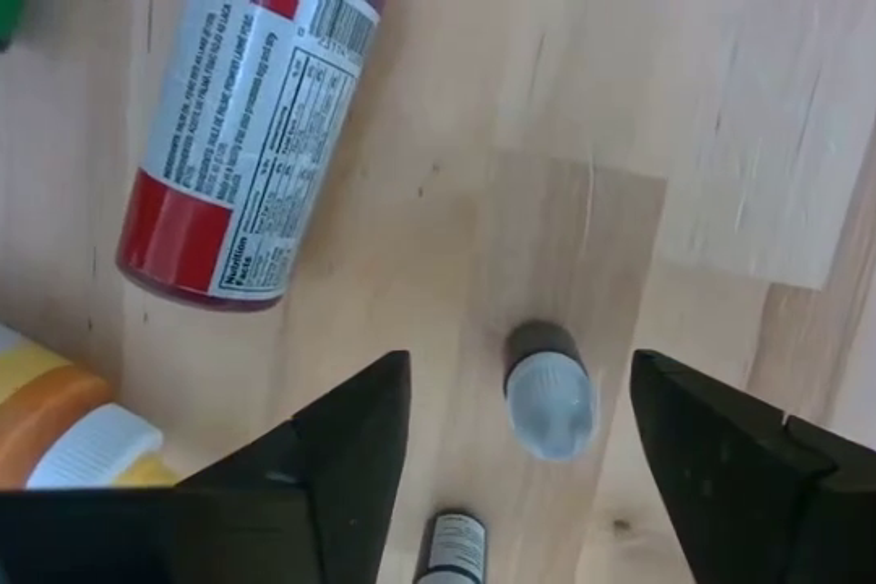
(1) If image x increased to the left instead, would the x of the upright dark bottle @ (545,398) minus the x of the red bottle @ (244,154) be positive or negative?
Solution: negative
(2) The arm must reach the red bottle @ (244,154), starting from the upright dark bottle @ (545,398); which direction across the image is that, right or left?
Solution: left
